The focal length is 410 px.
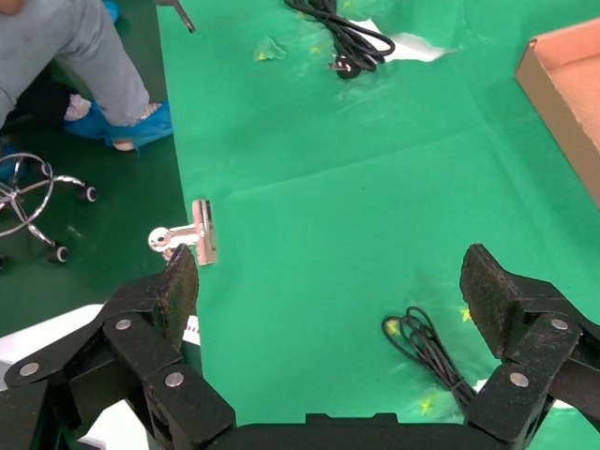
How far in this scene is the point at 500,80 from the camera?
46.1 centimetres

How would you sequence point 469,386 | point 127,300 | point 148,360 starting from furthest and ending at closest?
1. point 469,386
2. point 127,300
3. point 148,360

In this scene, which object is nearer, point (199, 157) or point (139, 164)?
point (199, 157)

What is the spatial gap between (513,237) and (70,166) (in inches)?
57.26

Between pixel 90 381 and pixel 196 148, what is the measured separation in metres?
0.405

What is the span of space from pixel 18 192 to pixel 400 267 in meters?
1.306

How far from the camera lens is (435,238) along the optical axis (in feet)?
1.287

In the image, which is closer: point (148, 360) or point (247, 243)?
point (148, 360)

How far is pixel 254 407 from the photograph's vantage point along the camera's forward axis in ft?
1.145

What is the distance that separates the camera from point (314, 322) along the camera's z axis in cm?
37.3

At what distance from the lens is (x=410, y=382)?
0.343m

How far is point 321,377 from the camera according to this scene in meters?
0.353

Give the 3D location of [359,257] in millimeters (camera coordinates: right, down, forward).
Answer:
(57, 31, 393)

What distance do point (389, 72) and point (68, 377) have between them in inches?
18.71

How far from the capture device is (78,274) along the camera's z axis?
1.242 meters

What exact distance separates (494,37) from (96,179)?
4.218 ft

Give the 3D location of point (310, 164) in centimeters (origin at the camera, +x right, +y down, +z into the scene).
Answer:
(1.2, -6.5, 44.3)

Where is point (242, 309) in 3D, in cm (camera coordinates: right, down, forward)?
(-5.4, 8.0, 38.5)

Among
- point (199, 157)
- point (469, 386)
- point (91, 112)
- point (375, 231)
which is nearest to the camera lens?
point (469, 386)

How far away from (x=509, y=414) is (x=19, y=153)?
161.7 cm

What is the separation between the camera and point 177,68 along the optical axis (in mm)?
529

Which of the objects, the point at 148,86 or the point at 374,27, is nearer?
the point at 374,27

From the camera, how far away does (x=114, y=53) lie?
1.019 m
